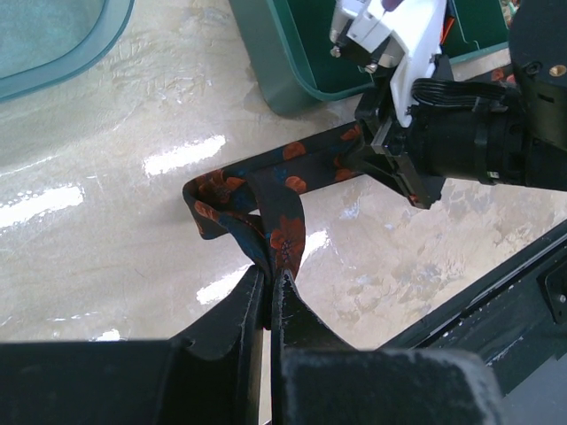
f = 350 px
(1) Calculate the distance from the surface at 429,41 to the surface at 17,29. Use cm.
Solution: 27.4cm
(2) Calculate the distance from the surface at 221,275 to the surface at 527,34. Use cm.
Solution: 25.0cm
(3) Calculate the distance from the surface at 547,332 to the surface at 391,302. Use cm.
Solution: 24.3cm
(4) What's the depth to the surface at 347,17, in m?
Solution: 0.158m
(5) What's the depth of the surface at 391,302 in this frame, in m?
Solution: 0.356m
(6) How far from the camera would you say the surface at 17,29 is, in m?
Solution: 0.240m
